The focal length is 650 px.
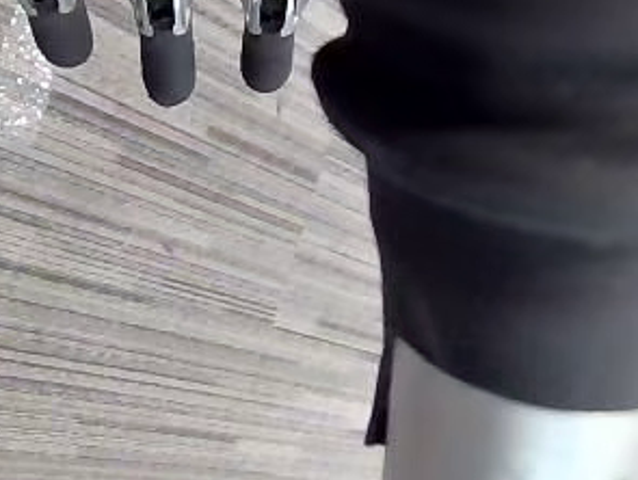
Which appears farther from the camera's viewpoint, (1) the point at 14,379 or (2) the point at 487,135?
(1) the point at 14,379

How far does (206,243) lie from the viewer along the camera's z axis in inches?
27.71

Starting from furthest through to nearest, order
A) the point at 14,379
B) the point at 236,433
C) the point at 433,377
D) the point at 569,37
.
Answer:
1. the point at 236,433
2. the point at 14,379
3. the point at 433,377
4. the point at 569,37

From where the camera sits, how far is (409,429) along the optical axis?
90mm

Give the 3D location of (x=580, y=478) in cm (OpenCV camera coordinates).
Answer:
(3.0, 2.8, 8.4)

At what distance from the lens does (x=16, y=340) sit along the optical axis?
1.917 ft

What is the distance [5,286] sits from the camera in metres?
0.569

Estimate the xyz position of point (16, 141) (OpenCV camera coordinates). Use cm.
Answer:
(-26.9, -8.6, 55.0)

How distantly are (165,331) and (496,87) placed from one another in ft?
2.180

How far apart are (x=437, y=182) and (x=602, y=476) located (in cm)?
4.5

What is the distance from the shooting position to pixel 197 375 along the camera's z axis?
72.7 centimetres

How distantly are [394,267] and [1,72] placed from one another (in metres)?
0.555

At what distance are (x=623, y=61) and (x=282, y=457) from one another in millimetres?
832

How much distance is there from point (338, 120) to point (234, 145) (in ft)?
2.117

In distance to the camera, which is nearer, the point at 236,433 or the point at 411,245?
the point at 411,245

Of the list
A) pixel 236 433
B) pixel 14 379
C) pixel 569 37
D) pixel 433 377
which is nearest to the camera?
pixel 569 37

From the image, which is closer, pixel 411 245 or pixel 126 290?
pixel 411 245

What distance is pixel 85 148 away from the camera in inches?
23.36

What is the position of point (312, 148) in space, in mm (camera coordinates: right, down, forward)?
(-7, -109, 780)

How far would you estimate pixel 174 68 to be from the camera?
0.172 meters

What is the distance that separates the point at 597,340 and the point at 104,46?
1.962 ft

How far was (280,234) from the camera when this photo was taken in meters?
0.772

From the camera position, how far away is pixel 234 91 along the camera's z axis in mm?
692
